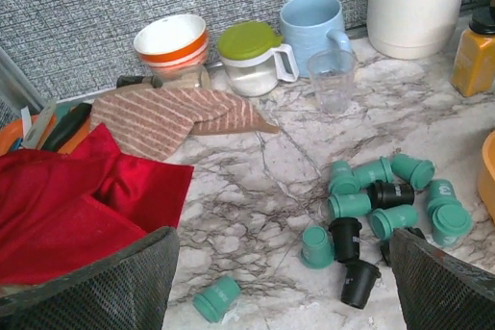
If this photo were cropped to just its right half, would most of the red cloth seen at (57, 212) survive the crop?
no
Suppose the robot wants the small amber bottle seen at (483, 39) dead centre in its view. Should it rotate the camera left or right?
right
